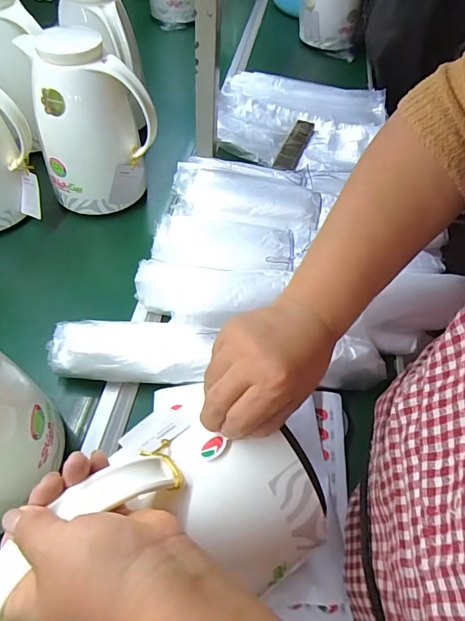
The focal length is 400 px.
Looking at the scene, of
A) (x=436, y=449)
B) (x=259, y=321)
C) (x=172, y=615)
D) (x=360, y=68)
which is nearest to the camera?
(x=172, y=615)

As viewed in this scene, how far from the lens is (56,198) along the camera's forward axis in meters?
0.66

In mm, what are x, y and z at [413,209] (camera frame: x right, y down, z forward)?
(136, -76, 296)

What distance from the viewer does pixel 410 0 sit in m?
0.94

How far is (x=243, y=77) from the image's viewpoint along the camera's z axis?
94.6cm

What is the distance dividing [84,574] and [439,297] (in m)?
0.48

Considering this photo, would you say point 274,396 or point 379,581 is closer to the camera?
point 274,396

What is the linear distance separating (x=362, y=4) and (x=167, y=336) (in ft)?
3.53

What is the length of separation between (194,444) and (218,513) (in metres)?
0.05

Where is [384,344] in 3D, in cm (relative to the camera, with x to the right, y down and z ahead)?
(20.4, 4.4, 54.1)

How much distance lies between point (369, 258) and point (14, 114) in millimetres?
509

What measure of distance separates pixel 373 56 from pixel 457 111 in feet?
3.18

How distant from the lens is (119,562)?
0.649 feet

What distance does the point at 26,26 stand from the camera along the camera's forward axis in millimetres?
596

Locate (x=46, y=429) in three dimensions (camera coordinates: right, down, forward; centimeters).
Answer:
(-18.8, 12.0, 40.4)

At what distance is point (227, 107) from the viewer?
80.0cm

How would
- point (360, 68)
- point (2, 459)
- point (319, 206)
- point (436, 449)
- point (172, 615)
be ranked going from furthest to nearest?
point (360, 68) > point (319, 206) > point (2, 459) > point (436, 449) > point (172, 615)

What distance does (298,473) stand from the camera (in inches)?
12.15

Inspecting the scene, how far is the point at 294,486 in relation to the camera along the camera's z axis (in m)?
0.30

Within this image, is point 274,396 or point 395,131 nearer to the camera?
point 274,396

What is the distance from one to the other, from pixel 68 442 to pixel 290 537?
283 millimetres

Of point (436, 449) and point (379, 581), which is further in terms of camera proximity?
point (379, 581)

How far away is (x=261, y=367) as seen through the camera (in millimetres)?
261
